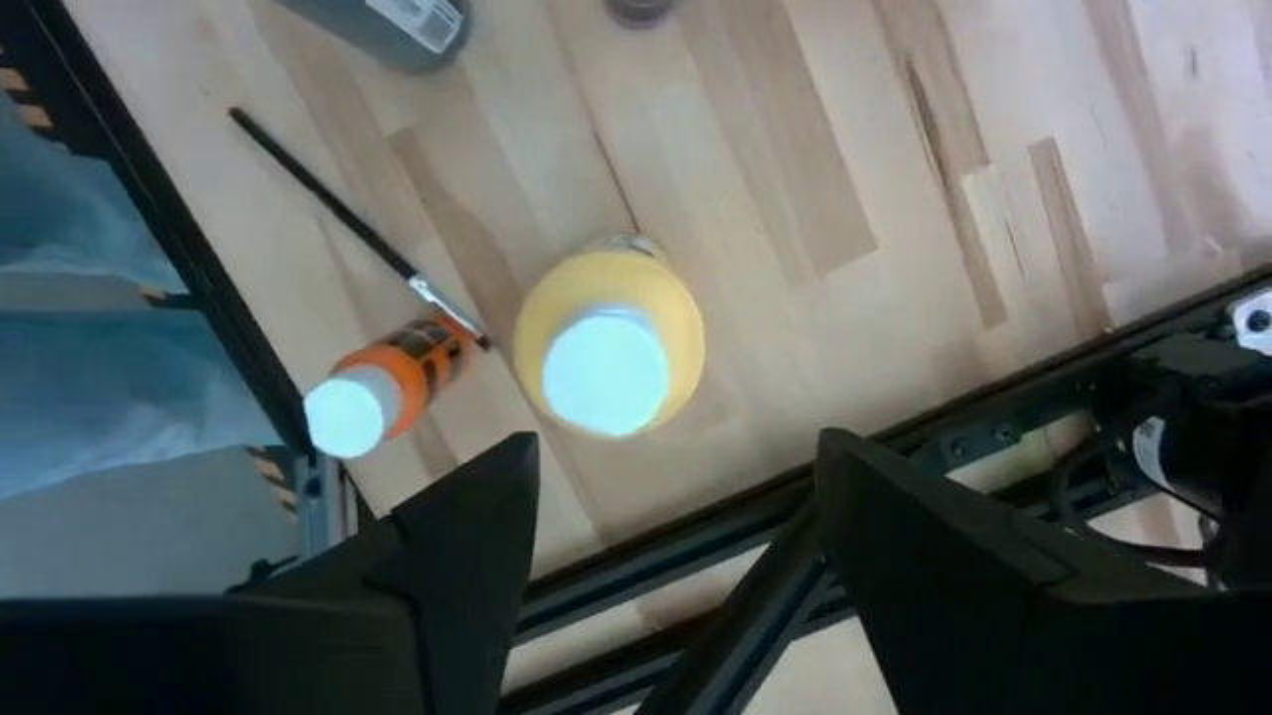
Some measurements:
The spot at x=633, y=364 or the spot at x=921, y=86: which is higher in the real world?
the spot at x=633, y=364

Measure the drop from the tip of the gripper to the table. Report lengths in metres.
approx. 0.193 meters

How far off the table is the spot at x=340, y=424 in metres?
approx. 0.099 meters

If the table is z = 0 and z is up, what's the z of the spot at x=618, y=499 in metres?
approx. 0.000 meters

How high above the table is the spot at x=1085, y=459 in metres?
approx. 0.023 meters

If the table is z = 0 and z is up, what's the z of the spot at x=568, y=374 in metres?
approx. 0.162 meters

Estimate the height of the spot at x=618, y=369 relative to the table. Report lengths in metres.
approx. 0.163 meters

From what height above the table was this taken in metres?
approx. 0.295 meters

